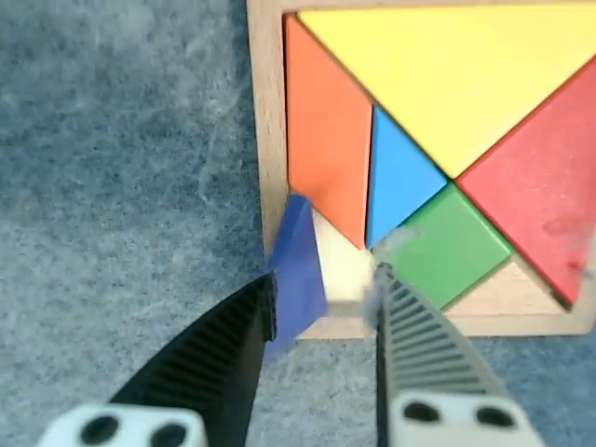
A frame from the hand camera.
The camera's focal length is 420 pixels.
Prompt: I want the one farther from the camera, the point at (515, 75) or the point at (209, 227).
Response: point at (209, 227)

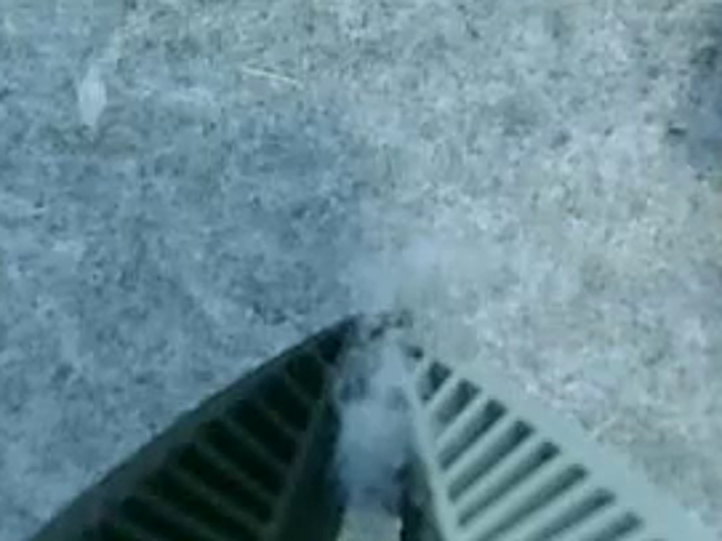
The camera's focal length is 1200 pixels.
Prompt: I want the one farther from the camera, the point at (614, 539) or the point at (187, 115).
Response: point at (187, 115)

